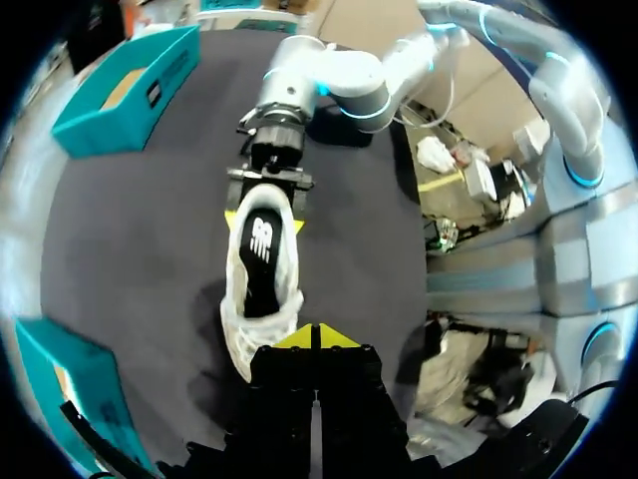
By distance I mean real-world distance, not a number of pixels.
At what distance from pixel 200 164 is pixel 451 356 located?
198.3 cm

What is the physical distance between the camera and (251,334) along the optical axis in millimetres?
222

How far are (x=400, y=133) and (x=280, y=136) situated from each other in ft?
1.412

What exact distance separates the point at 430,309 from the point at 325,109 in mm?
840

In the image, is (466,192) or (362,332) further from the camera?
(466,192)

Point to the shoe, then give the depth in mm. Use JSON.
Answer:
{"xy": [261, 284], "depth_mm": 299}

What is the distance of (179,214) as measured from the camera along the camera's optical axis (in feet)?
1.002

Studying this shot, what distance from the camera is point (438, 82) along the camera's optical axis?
1.391 m

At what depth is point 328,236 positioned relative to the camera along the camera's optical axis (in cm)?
37.5

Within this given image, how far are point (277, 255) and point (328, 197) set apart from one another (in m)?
0.159

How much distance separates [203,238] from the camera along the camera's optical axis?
0.312 m

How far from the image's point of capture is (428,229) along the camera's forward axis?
3.547ft

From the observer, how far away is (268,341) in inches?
8.76

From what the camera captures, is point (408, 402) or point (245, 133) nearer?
point (245, 133)

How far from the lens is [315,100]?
0.287m

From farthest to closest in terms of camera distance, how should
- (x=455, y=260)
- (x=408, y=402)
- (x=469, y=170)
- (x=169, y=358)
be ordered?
1. (x=469, y=170)
2. (x=455, y=260)
3. (x=408, y=402)
4. (x=169, y=358)

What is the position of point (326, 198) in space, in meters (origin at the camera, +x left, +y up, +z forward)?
(-0.017, 0.086, 0.390)

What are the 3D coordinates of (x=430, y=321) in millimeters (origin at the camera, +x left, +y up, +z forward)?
(-581, -400, 921)
